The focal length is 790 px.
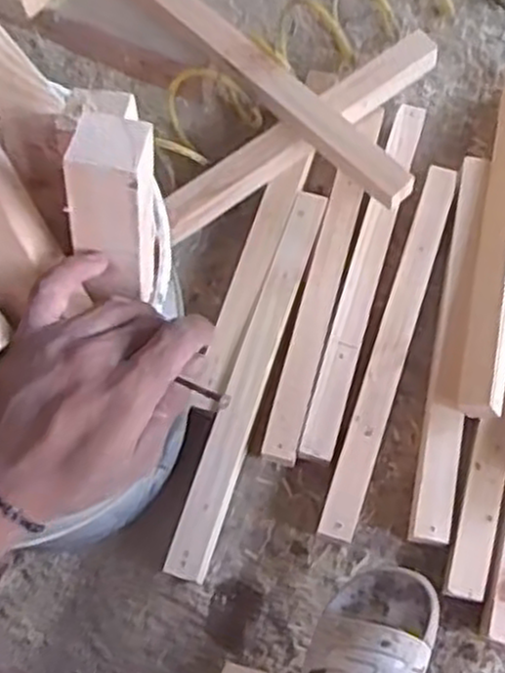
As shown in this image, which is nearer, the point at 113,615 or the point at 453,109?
the point at 113,615

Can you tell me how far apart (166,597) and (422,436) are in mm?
305

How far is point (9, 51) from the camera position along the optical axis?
48.9 cm

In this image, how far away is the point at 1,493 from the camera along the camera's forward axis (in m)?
0.383

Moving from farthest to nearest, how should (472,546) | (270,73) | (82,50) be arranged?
(82,50) > (270,73) > (472,546)

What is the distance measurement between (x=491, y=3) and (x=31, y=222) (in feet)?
2.683

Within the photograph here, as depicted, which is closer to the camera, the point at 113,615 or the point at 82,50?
the point at 113,615

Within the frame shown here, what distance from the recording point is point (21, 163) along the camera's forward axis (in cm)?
45.3

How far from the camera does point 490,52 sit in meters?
0.989

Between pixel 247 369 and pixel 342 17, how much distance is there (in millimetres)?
501

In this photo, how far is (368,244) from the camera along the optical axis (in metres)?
0.863

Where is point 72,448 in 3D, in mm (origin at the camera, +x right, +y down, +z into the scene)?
(-86, 54, 384)

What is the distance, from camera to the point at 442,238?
864mm

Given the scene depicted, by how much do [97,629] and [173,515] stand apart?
0.128m

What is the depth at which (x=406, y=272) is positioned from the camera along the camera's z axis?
0.855 meters

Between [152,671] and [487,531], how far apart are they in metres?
0.349

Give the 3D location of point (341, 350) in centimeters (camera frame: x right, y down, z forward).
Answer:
(9.4, 1.4, 82.3)

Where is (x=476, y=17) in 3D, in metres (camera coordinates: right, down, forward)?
(0.292, -0.416, 1.012)

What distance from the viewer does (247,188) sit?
88.8 cm

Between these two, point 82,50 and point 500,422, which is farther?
point 82,50

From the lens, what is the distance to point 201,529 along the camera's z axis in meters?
0.759

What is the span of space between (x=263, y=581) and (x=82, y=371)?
45.8 cm

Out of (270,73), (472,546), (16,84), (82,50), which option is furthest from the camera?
(82,50)
